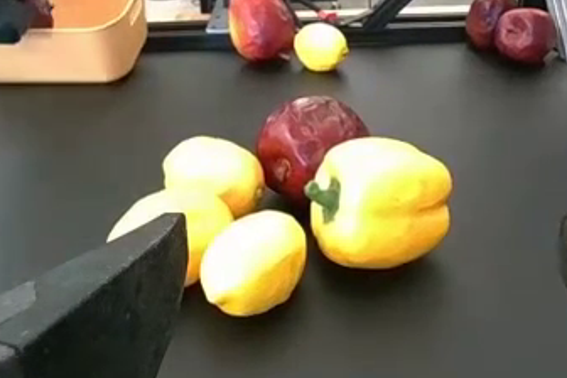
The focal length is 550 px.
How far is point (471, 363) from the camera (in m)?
0.282
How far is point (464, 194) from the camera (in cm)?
42.2
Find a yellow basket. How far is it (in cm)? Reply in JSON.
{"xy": [83, 51], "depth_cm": 56.4}
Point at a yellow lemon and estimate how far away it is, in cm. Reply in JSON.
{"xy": [257, 253], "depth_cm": 28.9}
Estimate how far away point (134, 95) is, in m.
0.590
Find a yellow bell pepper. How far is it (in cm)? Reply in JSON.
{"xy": [380, 188], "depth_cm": 30.2}
